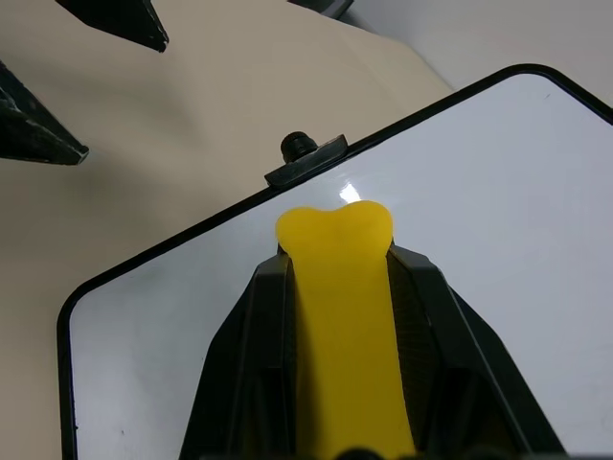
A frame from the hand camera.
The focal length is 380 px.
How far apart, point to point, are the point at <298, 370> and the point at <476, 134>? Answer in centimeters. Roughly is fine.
Approximately 10cm.
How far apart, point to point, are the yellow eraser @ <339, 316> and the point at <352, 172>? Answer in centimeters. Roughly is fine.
Approximately 6cm.
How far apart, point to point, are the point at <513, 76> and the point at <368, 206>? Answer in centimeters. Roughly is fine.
Approximately 9cm.
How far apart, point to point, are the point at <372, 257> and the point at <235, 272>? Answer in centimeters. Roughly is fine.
Approximately 5cm.
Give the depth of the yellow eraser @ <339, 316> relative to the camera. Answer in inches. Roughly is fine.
It's roughly 4in from the lens.
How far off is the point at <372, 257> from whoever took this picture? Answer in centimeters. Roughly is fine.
It's roughly 10cm from the lens.
